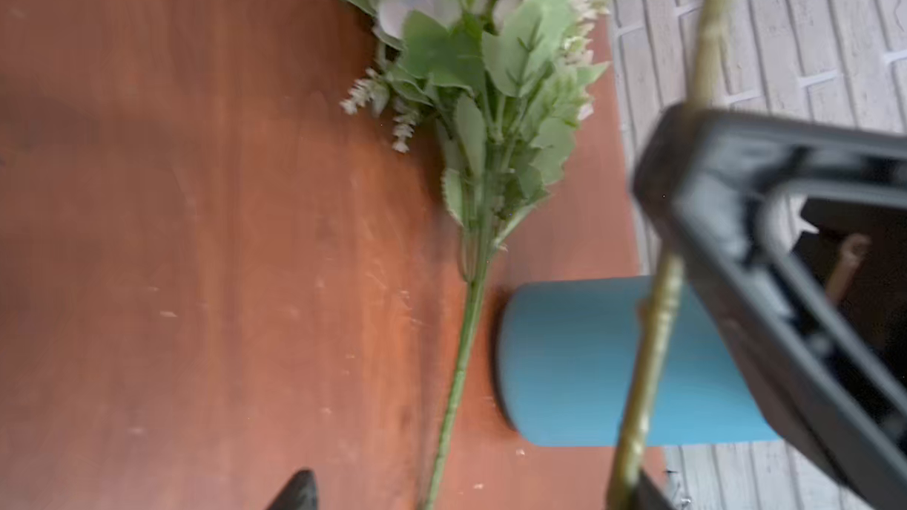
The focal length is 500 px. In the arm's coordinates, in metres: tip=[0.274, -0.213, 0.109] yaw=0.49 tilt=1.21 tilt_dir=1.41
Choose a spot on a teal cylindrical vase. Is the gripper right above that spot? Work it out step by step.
Teal cylindrical vase: pixel (566, 344)
Where the gripper would land: (166, 471)
Error right in the picture ≈ 0.193 m
Error up in the picture ≈ 0.048 m
Picture right, in the arm's axes = (cos(yaw), sin(yaw)) = (cos(0.49), sin(0.49)) = (0.882, 0.471)
Picture up, in the arm's axes = (-sin(yaw), cos(yaw)) = (-0.471, 0.882)
Move = error right · picture right + error up · picture up = 0.193 · (0.882, 0.471) + 0.048 · (-0.471, 0.882) = (0.148, 0.133) m
New position = tip + move = (0.274, -0.213) + (0.148, 0.133) = (0.422, -0.080) m
Distance to move = √(0.148² + 0.133²) = 0.199 m
Lined up (within 0.02 m)? 0.199 ≥ 0.02, so no
